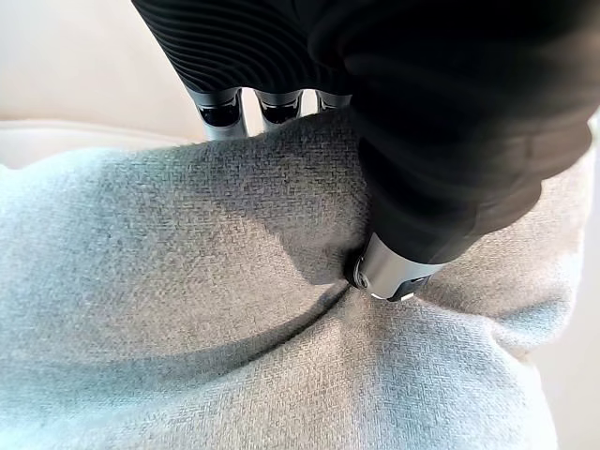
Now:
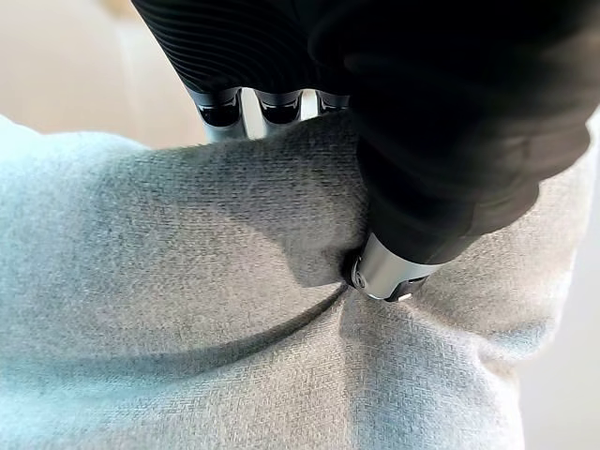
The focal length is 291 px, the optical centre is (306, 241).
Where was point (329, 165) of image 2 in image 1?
moved
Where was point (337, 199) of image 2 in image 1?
moved
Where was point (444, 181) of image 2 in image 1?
on the gripper
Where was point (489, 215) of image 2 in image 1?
on the gripper
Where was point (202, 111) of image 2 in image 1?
on the gripper
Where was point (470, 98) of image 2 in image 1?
on the gripper
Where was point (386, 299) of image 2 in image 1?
on the gripper
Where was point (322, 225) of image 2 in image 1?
moved
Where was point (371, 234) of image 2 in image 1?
on the gripper
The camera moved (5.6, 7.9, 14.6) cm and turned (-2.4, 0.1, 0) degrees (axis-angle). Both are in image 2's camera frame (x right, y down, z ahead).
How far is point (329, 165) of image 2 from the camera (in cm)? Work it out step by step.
Same point in image 1: it moved, so can't triangulate
Depth by eye ≈ 7.5 cm
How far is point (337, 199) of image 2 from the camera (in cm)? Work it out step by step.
Same point in image 1: it moved, so can't triangulate
Depth by eye ≈ 7.4 cm
